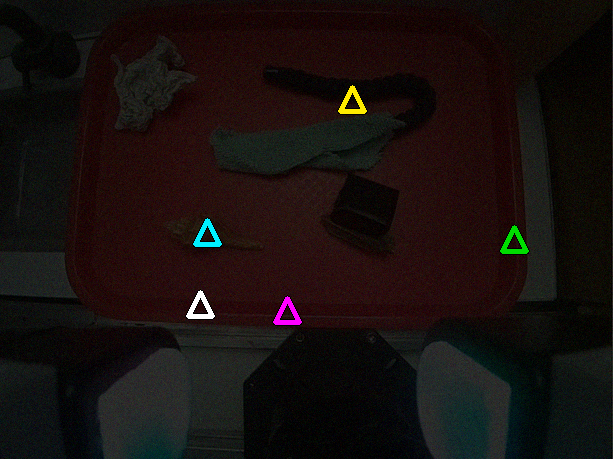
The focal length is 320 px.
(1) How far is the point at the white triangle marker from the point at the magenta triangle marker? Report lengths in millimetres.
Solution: 79
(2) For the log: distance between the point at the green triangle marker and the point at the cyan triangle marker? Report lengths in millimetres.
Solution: 272
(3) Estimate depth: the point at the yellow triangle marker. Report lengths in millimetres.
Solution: 297
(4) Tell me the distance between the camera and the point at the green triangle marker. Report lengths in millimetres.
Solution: 272
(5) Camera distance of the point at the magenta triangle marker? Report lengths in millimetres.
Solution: 277
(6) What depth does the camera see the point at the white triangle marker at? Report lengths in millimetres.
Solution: 283
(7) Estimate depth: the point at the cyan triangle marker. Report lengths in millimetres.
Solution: 272
